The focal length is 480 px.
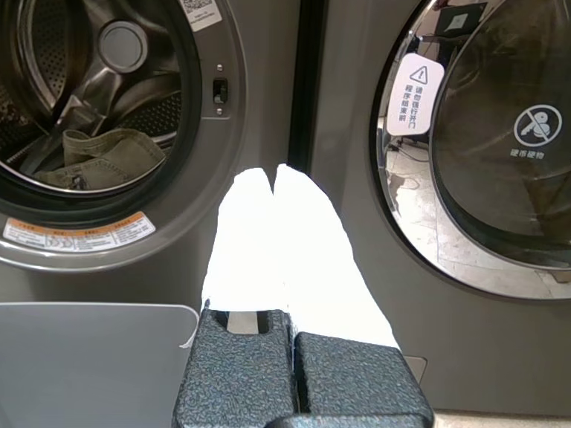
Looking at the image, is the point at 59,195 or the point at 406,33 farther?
the point at 59,195

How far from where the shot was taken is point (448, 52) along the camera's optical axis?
58.6 centimetres

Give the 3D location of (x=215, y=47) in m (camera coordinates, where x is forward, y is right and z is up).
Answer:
(0.643, -0.095, 0.228)

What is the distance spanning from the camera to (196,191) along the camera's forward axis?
2.432ft

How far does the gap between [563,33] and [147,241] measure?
0.625 metres

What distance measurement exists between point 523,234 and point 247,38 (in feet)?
1.597

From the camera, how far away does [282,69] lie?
641 millimetres

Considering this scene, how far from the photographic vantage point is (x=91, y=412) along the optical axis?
2.601ft

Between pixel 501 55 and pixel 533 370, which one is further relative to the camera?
pixel 533 370

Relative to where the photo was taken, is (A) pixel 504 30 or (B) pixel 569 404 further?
(B) pixel 569 404

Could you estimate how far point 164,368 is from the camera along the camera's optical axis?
2.493 ft

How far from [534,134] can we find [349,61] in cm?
26.0

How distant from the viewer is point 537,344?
33.48 inches

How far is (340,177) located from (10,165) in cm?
57.9

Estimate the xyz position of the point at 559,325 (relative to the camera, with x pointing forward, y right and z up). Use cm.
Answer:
(82.9, 43.9, -17.9)

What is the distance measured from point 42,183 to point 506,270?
0.776 m

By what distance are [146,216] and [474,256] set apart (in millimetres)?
501

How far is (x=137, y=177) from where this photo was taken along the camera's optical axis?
32.96 inches

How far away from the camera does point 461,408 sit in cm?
93.4

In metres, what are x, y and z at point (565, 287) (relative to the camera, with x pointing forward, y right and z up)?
(0.767, 0.415, -0.109)

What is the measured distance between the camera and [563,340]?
2.785 feet
